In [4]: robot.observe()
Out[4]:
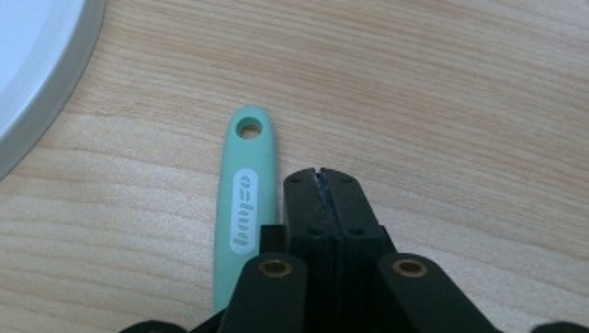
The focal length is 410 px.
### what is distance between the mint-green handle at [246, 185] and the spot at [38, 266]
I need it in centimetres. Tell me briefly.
About 6.6 centimeters apart.

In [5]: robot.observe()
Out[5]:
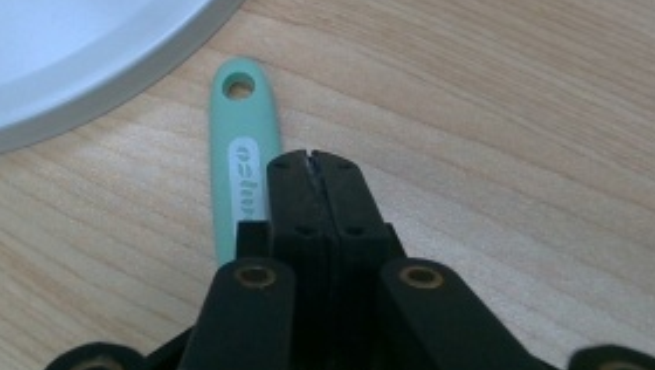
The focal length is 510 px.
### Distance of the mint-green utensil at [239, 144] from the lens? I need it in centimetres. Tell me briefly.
Roughly 10.8 centimeters.

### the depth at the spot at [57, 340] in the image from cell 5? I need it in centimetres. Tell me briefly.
11.1 centimeters, roughly.

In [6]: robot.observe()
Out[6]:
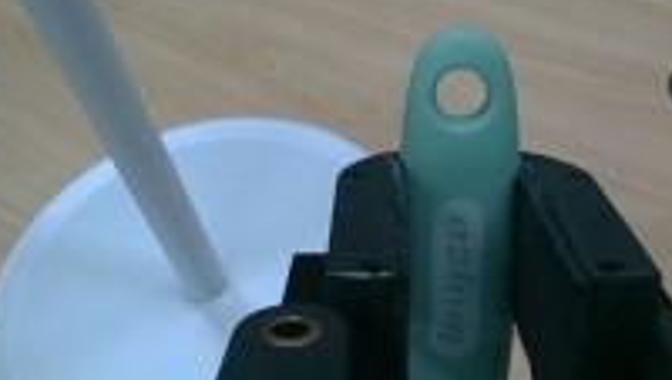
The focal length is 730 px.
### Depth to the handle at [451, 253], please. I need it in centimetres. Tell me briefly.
Depth: 9.7 centimeters.

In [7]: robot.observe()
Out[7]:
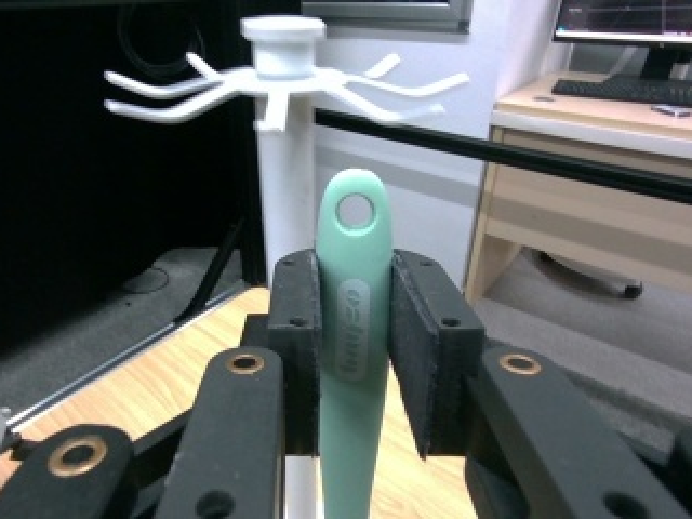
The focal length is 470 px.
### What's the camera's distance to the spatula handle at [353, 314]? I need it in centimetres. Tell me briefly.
Looks like 9.8 centimeters.

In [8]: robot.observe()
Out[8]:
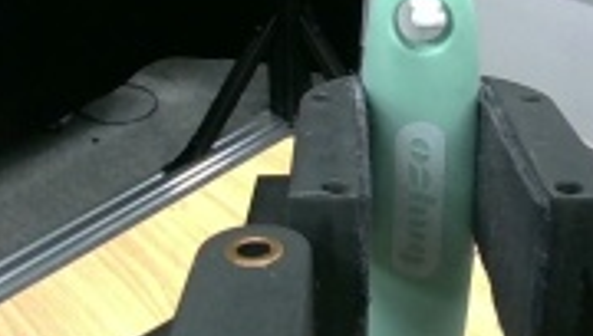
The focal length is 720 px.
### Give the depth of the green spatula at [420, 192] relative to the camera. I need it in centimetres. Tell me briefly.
10.1 centimeters, roughly.

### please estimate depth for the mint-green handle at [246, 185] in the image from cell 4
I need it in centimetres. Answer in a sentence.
It's roughly 11.6 centimeters from the lens.

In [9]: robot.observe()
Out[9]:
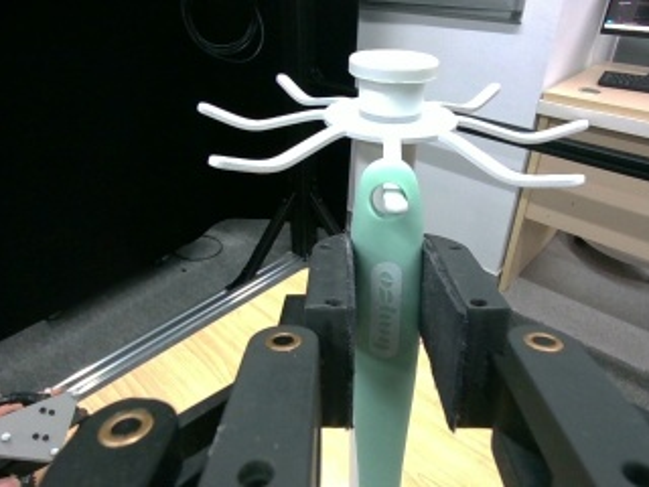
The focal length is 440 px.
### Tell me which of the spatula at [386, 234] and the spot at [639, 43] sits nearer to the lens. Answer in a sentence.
The spatula at [386, 234] is in front.

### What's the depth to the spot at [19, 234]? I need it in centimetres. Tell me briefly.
Around 129.4 centimeters.

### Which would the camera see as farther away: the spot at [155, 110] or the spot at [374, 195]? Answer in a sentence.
The spot at [155, 110] is more distant.

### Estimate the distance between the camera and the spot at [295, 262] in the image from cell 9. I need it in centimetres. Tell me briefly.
Around 185.9 centimeters.

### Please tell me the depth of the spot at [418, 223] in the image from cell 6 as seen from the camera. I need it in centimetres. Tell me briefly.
About 9.8 centimeters from the camera.

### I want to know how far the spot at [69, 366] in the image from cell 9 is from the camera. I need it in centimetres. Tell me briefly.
140.5 centimeters, roughly.

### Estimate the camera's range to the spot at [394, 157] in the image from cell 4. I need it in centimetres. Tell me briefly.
Close to 12.6 centimeters.

